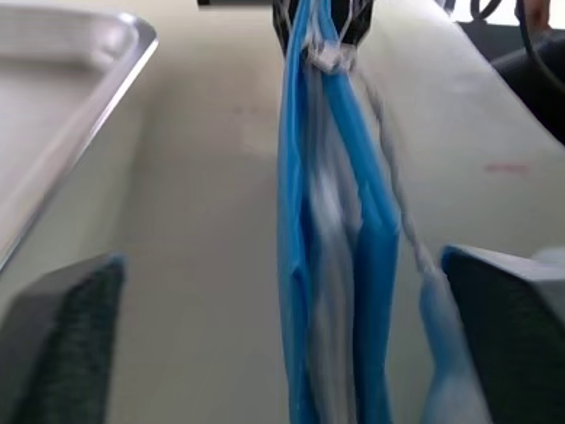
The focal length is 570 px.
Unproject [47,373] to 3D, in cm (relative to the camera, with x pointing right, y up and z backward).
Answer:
(-2.7, -1.9, -6.3)

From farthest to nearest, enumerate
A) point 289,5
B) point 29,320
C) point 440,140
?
point 440,140, point 289,5, point 29,320

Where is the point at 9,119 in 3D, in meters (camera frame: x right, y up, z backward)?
(-0.136, 0.046, -0.273)

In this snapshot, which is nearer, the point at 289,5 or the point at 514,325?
the point at 514,325

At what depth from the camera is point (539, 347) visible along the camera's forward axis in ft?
0.250

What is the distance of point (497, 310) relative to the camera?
0.089 m

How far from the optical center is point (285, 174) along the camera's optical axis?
0.111 meters

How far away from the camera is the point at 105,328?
0.090 m

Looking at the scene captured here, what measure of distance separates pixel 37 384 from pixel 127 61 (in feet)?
0.771

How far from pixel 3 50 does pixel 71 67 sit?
0.049 meters

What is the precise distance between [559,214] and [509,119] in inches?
3.22

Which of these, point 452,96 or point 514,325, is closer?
point 514,325

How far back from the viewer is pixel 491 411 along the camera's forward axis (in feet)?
0.303

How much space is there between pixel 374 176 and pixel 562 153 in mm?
220

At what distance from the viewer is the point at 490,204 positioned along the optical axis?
255mm

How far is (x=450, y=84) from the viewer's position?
0.351 metres

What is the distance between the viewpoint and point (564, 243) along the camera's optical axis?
234mm

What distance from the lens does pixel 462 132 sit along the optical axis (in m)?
0.304

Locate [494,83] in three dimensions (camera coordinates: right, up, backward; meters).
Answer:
(0.126, 0.077, -0.352)

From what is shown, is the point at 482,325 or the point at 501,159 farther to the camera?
the point at 501,159

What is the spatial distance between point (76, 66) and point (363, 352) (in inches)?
10.92

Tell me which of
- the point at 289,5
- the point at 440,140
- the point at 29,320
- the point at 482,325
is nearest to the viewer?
the point at 29,320

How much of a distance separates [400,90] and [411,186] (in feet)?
0.327
